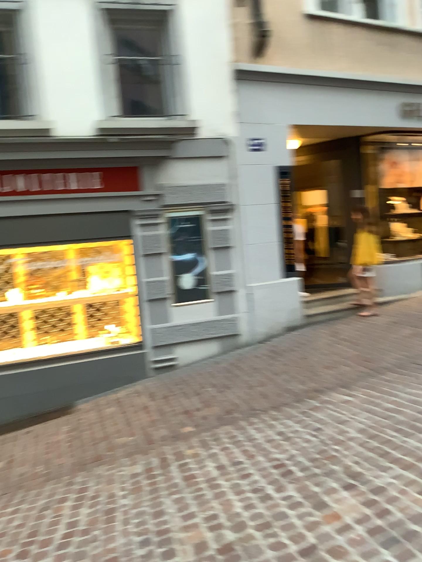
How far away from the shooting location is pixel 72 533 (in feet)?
8.95

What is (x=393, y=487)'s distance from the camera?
2.54 m

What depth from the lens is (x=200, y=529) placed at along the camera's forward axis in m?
2.51

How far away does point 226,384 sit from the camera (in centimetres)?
462

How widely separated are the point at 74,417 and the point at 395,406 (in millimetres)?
2865

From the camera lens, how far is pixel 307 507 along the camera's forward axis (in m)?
2.50

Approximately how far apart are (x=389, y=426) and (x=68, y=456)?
2522 mm

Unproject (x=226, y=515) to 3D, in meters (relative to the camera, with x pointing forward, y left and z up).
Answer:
(2.56, -0.09, -1.32)

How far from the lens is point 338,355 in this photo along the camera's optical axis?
492 centimetres

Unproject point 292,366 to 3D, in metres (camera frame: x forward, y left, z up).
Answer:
(4.76, -0.84, -0.93)

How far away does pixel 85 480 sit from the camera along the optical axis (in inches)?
134

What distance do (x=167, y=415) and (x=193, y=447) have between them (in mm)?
727

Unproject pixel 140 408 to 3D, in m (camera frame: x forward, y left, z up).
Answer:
(4.37, 0.65, -1.25)

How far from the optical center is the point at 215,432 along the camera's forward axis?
12.2ft

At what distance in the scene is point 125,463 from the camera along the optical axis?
3.53m
